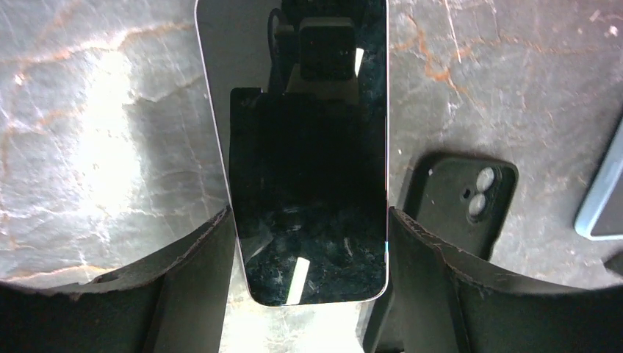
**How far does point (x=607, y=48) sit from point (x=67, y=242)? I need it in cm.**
32.3 centimeters

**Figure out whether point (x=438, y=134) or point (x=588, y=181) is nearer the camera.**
Point (x=438, y=134)

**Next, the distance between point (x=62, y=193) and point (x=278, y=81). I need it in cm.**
9.6 centimeters

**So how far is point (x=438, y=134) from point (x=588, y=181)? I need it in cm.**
16.4 centimeters

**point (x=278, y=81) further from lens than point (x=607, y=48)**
Nope

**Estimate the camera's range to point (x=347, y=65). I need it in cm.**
12.5 centimeters

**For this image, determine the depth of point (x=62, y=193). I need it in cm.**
12.4 centimeters

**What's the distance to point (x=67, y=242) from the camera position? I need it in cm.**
13.1 centimeters

